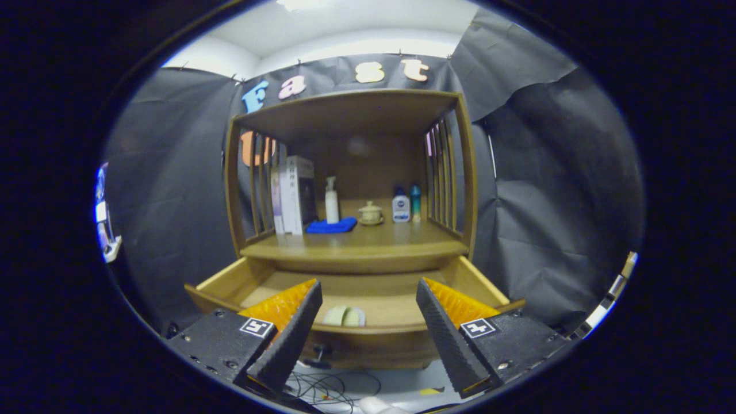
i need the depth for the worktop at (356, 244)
Approximately 0.438 metres.
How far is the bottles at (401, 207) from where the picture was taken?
Approximately 0.652 metres.
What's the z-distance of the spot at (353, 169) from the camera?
Approximately 0.677 metres.
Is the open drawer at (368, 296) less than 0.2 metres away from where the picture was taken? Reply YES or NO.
NO.
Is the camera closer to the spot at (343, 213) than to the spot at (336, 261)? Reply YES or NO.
NO.
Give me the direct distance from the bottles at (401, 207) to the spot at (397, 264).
Approximately 0.266 metres.
